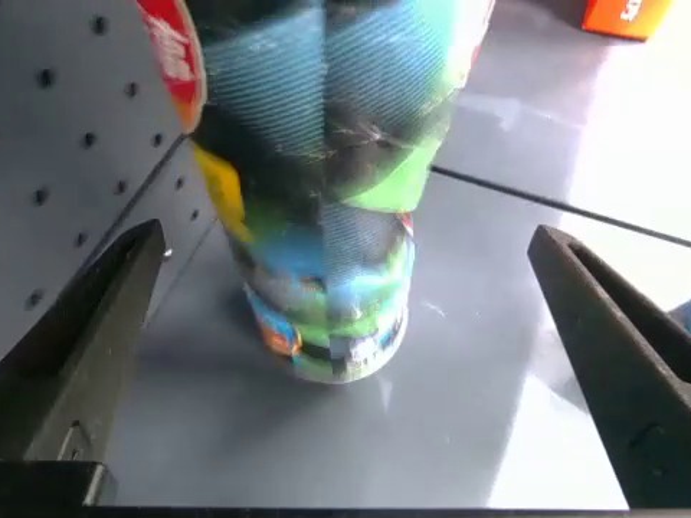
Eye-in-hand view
Prompt: What's the camera depth reading for point (498, 203) (cm)?
Response: Depth: 23.3cm.

Prompt: What distance is the back can at (324, 216) from the camera at (cm)?
Response: I'd say 9.3cm.

Prompt: Determine whether point (536, 192) or point (226, 350) is closer to the camera.
Response: Point (226, 350) is closer.

Prompt: Okay, point (115, 210) versus point (390, 123): which one's closer to the camera?
Response: That's point (390, 123).

Prompt: From this vantage point, how far off is point (39, 439) (cm)?
Response: Around 6.6cm.

Prompt: Give the depth of point (471, 356) relative to the camera. Use cm.
Response: It's 19.3cm away.

Prompt: Kindly provide the distance between point (536, 192) and the back can at (324, 216). Use cm.
Response: About 17.5cm apart.

